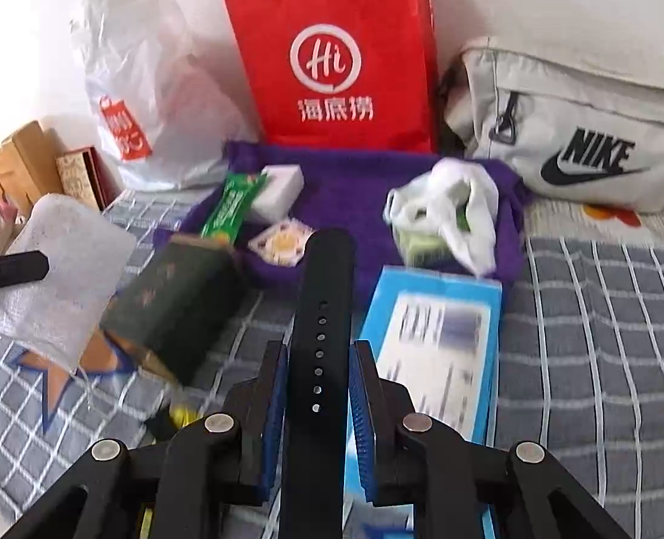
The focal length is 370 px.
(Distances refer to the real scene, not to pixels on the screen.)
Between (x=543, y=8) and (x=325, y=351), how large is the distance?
20.17 inches

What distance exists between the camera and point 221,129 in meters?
0.461

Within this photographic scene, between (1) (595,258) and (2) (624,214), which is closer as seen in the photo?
(1) (595,258)

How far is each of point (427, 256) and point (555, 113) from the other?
0.721 ft

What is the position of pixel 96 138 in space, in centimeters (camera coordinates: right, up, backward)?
(-56.3, 31.1, -72.4)

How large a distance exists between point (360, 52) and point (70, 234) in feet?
1.103

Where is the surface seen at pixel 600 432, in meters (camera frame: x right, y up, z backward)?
(0.186, -0.114, -0.190)

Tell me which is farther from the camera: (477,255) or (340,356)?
(477,255)

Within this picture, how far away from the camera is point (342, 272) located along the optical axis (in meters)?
0.142

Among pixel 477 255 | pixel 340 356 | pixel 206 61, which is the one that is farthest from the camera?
pixel 206 61

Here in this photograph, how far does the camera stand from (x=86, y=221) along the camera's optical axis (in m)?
0.212

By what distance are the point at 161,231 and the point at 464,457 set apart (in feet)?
1.210

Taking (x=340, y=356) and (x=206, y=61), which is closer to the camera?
(x=340, y=356)

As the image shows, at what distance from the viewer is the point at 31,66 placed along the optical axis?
60.2cm

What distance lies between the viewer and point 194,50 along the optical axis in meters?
0.508

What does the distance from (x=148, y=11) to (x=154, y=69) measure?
0.250 feet

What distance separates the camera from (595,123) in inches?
12.06

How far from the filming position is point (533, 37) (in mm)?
374

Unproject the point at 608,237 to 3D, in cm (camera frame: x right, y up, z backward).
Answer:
(30.7, 3.3, -32.8)

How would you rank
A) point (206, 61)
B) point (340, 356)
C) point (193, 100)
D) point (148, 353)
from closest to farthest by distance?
1. point (340, 356)
2. point (148, 353)
3. point (193, 100)
4. point (206, 61)

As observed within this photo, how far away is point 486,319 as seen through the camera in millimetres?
223

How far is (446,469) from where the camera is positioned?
2.53 inches

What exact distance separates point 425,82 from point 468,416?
0.341 m
